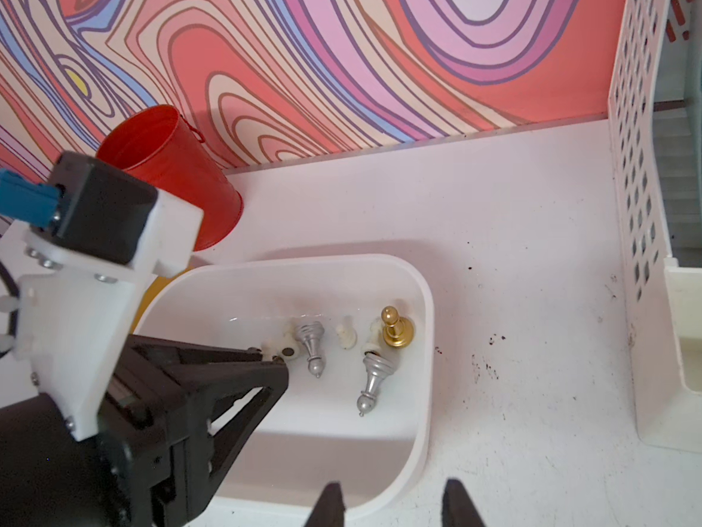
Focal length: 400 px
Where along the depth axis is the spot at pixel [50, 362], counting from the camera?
Approx. 17.3 cm.
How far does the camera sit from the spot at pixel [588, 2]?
Approx. 34.8 cm.
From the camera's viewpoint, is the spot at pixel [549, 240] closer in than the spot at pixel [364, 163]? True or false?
True.
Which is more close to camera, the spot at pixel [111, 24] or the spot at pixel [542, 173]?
The spot at pixel [542, 173].
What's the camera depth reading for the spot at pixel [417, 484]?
Approx. 26.9 cm.
